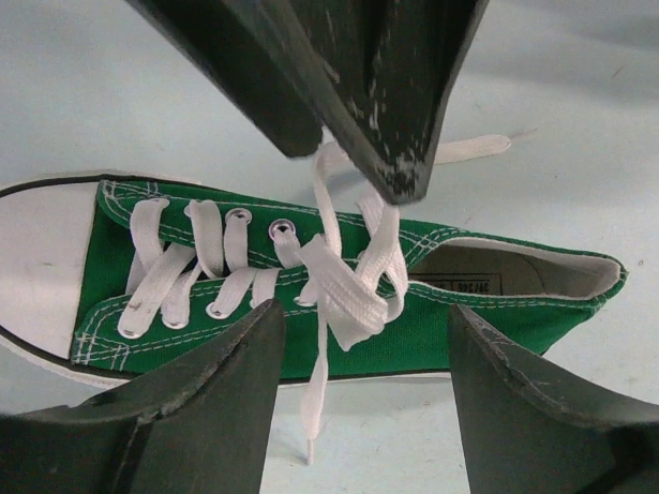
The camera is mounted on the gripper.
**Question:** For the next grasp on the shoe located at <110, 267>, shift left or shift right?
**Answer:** left

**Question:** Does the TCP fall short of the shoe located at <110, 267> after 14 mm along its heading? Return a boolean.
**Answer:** true

